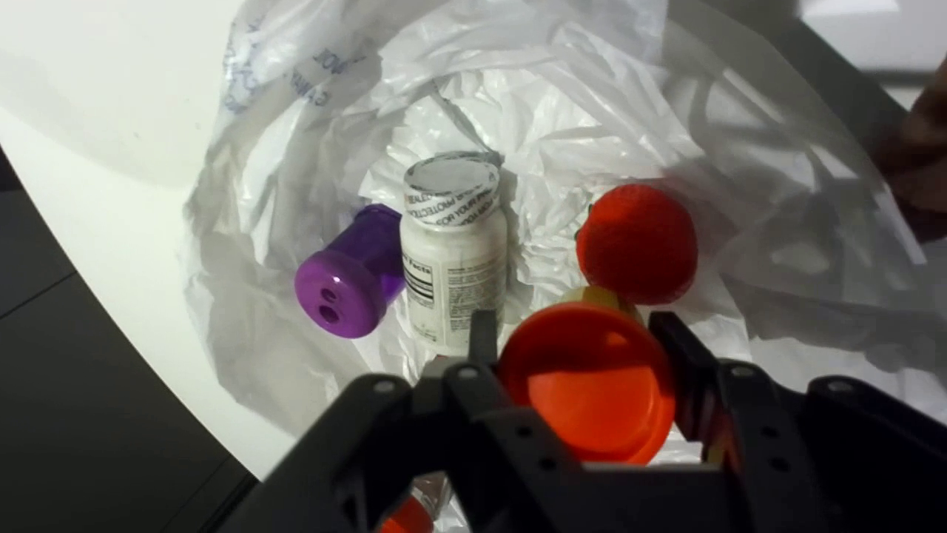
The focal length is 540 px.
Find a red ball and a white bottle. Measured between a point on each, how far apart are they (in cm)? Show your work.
Red ball: at (640, 244), depth ≈ 18.0 cm
White bottle: at (455, 275), depth ≈ 22.3 cm
Difference across the image ≈ 6.4 cm
Depth difference = 22.3 − 18.0 = 4.3 cm
Straight-line distance = √(difference across the image² + depth difference²) = √(6.4² + 4.3²) = 7.7 cm
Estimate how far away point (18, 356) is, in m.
1.80
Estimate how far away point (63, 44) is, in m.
0.32
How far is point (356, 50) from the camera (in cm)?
15.6
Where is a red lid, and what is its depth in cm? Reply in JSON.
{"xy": [592, 386], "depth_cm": 14.8}
